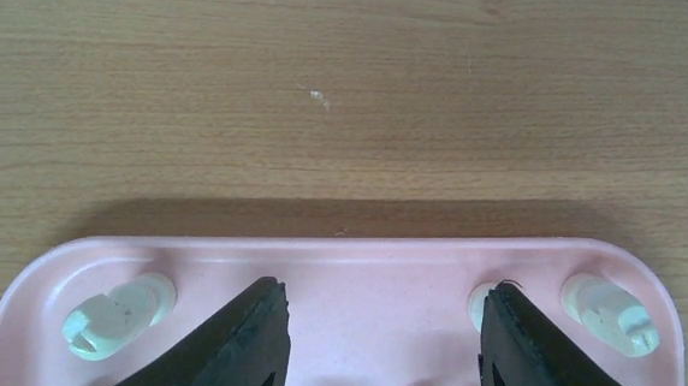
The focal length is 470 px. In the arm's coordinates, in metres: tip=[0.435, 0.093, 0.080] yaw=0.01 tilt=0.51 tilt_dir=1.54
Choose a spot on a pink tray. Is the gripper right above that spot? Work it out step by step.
Pink tray: at (380, 328)
Spot straight below the gripper: (387, 255)
Gap right in the image ~ -0.002 m
Gap up in the image ~ -0.026 m
Image right, in the arm's axes = (cos(yaw), sin(yaw)) = (cos(0.01), sin(0.01)) = (1.000, 0.010)
Image up, in the arm's axes = (-sin(yaw), cos(yaw)) = (-0.010, 1.000)
Move = gap right * image right + gap up * image up = -0.002 * (1.000, 0.010) + (-0.026) * (-0.010, 1.000) = (-0.002, -0.026) m
New position = tip + move = (0.435, 0.093) + (-0.002, -0.026) = (0.433, 0.067) m
Length of the move = sqrt((-0.002)**2 + (-0.026)**2) = 0.026 m
Lined up (within 0.02 m)? 0.026 >= 0.02, so no
